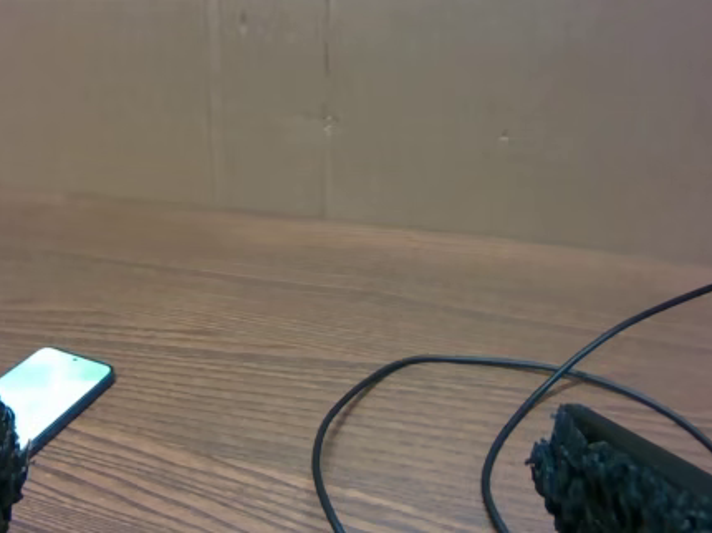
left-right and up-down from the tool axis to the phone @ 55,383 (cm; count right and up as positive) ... (-17.0, -18.5)
